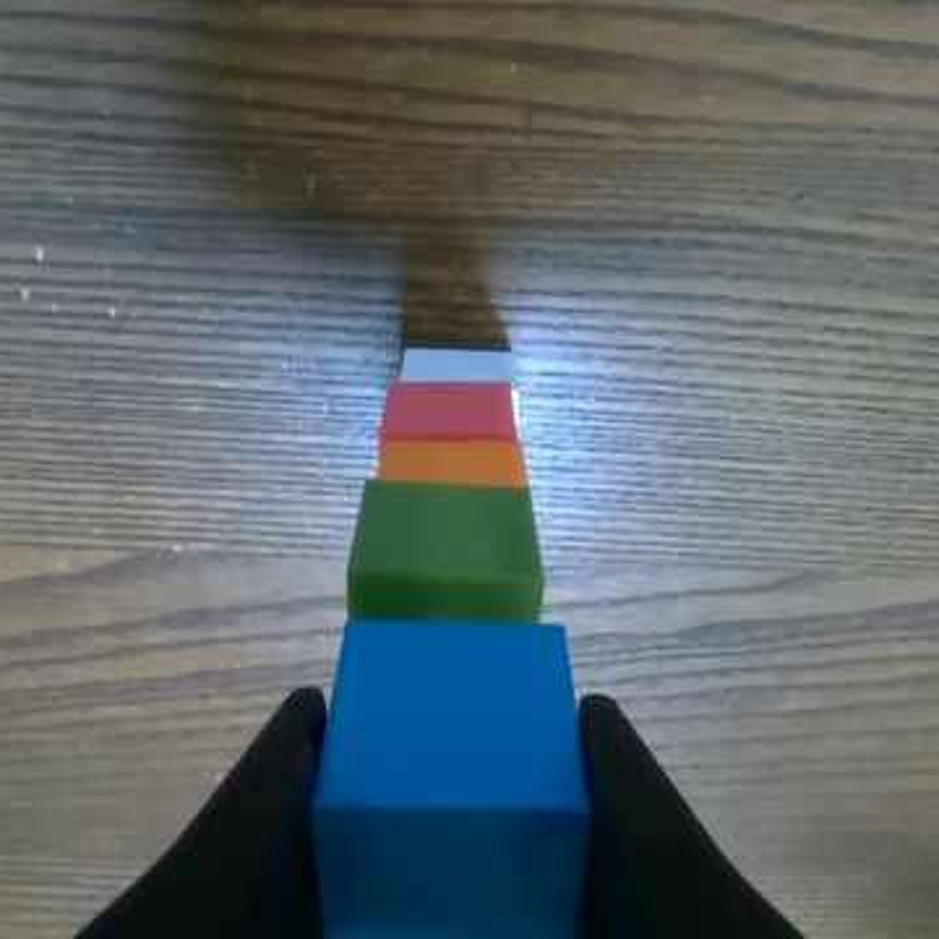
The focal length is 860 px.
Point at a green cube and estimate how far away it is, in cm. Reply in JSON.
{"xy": [444, 556], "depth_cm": 12.1}
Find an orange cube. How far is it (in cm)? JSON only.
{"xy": [416, 460], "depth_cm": 14.7}
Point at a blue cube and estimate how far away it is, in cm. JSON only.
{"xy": [452, 791], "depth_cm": 7.9}
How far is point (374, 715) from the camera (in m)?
0.09
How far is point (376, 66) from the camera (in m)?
0.18
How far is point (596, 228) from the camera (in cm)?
19.1
